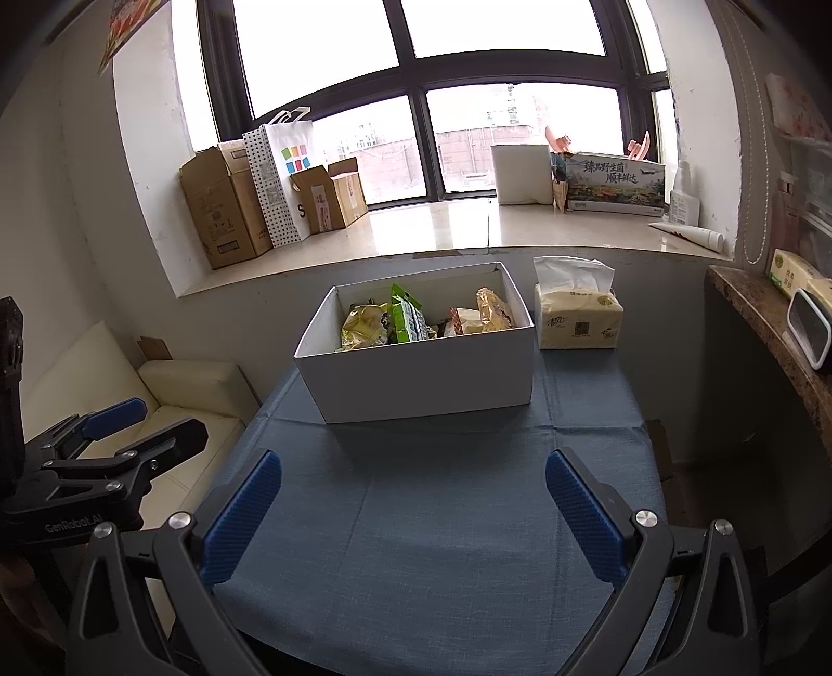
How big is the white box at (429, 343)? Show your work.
True span ≈ 28.3 cm
Edges: (295, 361), (534, 329)
Span in pixels = √((534 − 295)² + (361 − 329)²) = 241 px
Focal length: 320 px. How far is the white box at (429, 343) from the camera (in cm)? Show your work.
Depth = focal length × true span ÷ span in pixels = 320 × 28.3 ÷ 241 = 37.6 cm
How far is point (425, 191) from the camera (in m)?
1.02
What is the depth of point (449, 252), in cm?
56.0
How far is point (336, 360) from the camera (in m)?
0.37
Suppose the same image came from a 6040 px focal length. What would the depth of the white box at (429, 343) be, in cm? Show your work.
Depth = focal length × true span ÷ span in pixels = 6040 × 28.3 ÷ 241 = 709.3 cm
